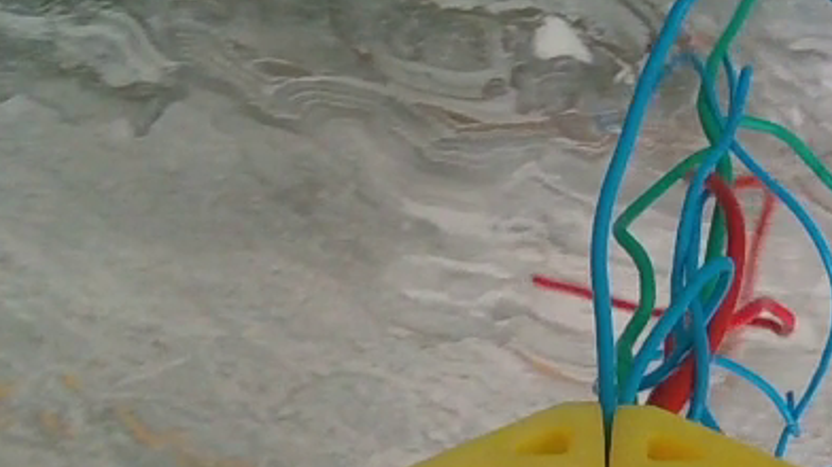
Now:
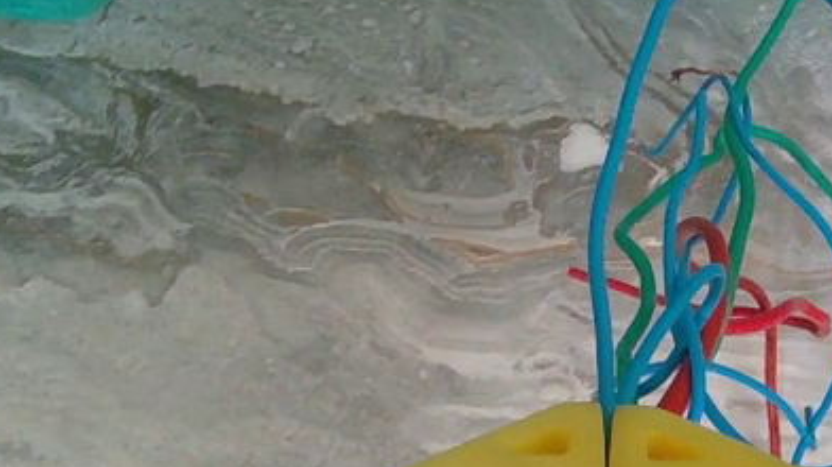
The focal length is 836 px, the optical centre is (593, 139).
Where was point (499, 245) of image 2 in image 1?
[478, 115]
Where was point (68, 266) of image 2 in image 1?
[52, 88]
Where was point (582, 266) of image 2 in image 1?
[555, 143]
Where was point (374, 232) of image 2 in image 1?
[359, 91]
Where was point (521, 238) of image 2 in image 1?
[498, 112]
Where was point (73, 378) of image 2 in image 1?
[56, 196]
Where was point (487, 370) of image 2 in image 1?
[465, 228]
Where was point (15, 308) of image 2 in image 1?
out of view
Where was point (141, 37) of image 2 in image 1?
out of view
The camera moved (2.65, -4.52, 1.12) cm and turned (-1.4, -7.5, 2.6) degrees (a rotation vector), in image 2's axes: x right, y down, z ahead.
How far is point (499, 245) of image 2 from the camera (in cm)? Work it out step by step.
In image 1: (478, 115)
Lens distortion: small
Without the rotation = (478, 115) rotated by (1.4, 7.5, -2.6) degrees = (587, 98)
Disparity in y = 98 - 245 = -147 px
Pixels from centre = 98 - 139 = -41 px
Depth = (focal length * move down - pixels from centre * move ahead) / disparity = (836 * (-4.52) - (-41) * 1.12) / (-147) = (-3778.72 - (-45.92)) / (-147) = -3732.8 / (-147) = 25.4 cm
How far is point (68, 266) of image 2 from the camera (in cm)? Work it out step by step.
In image 1: (52, 88)
Lens distortion: small
Without the rotation = (52, 88) rotated by (1.4, 7.5, -2.6) degrees = (193, 92)
Disparity in y = 92 - 266 = -174 px
Pixels from centre = 92 - 139 = -47 px
Depth = (focal length * move down - pixels from centre * move ahead) / disparity = (836 * (-4.52) - (-47) * 1.12) / (-174) = (-3778.72 - (-52.64)) / (-174) = -3726.08 / (-174) = 21.4 cm
